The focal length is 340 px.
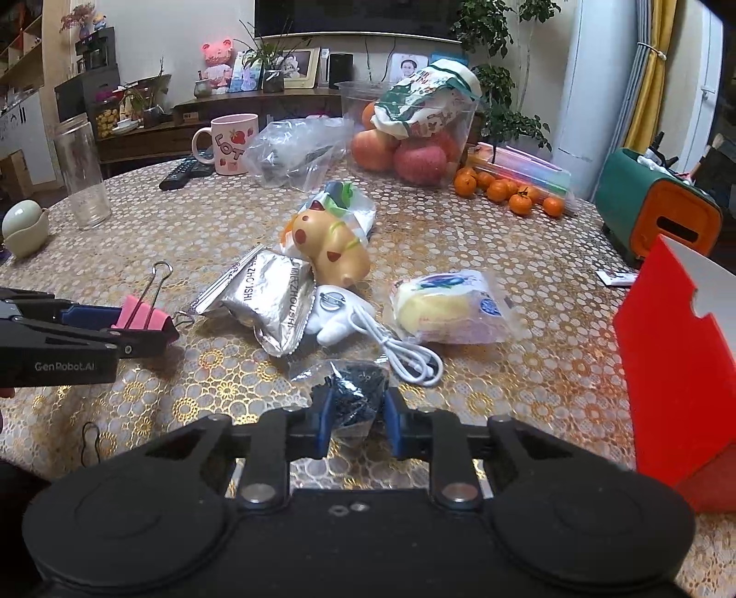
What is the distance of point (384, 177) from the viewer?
20.44 inches

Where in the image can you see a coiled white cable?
(400, 345)

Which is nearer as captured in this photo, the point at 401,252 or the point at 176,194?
the point at 401,252

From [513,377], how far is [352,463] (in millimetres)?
136

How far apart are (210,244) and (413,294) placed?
246mm

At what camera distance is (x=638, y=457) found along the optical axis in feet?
0.578

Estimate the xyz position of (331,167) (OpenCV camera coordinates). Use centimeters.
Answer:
(-5.1, -24.8, 54.2)

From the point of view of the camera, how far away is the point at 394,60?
1504mm

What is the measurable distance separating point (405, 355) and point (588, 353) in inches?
6.95

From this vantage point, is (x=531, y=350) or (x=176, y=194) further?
(x=176, y=194)

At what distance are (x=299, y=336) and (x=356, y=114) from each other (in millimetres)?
425

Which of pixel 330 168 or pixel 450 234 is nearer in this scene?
pixel 450 234

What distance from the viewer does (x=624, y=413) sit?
8.28 inches

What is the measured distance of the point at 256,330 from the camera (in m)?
0.236

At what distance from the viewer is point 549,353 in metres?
0.258

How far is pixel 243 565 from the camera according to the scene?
0.126ft

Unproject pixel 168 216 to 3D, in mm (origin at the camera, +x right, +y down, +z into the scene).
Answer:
(-271, -136, 414)

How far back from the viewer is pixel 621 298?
1.067 ft
